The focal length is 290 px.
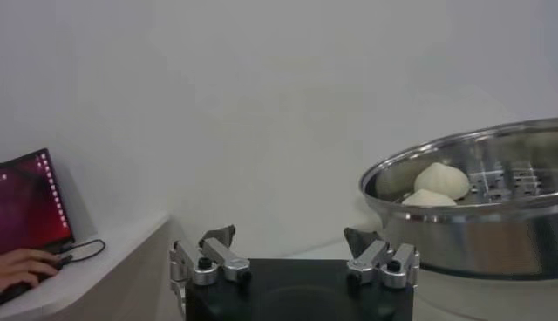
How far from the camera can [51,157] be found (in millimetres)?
725

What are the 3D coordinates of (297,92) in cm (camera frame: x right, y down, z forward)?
(4.3, -16.8, 66.9)

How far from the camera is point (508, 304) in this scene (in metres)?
0.266

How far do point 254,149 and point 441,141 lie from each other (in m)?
0.397

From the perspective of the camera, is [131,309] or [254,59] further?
[131,309]

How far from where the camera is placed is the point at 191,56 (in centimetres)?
66.5

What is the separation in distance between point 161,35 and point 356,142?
517 mm

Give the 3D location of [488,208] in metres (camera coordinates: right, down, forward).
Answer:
(0.177, 0.037, 0.241)

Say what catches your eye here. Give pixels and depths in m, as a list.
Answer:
- steamer (471,209): 0.248 m

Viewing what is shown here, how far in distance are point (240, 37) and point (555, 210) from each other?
24.39 inches

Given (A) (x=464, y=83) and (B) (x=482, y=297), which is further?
(A) (x=464, y=83)

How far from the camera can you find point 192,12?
0.649 m

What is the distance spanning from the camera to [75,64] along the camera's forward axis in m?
0.682

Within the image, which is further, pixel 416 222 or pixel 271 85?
pixel 271 85

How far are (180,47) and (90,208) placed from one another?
0.470 m

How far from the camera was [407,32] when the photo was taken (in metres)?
0.630

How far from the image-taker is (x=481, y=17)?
0.614m

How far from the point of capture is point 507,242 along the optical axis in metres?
0.242
